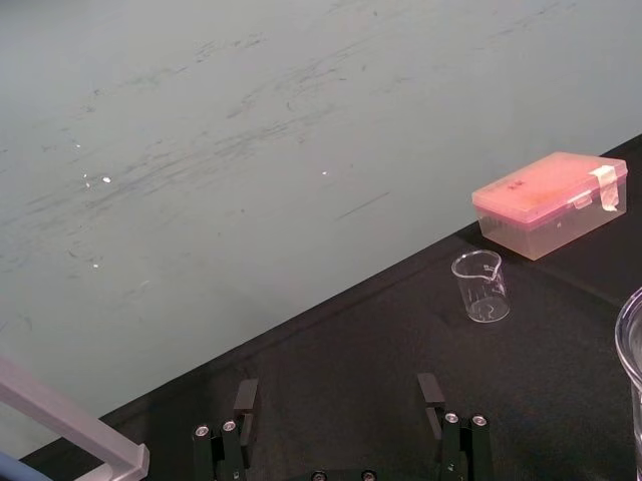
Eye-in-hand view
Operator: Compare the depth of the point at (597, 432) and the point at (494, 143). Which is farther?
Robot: The point at (494, 143).
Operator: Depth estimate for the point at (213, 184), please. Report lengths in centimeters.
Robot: 63.6 centimetres.
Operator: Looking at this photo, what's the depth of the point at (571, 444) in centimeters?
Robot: 21.4 centimetres.
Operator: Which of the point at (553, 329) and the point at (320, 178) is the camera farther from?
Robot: The point at (320, 178).
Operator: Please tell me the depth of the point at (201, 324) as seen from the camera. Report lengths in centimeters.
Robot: 70.8 centimetres.
